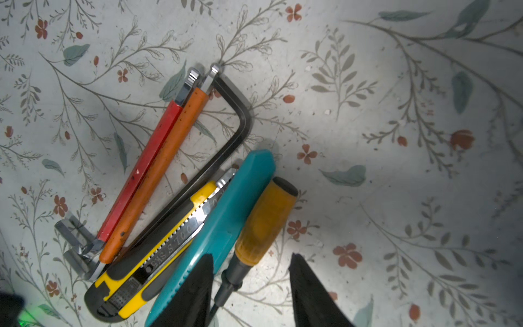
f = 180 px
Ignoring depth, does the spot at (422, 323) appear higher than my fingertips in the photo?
No
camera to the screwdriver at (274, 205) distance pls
About 112 mm
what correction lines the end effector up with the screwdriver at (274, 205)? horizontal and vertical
15 mm to the right, 14 mm up
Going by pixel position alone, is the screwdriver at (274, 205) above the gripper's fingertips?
Yes
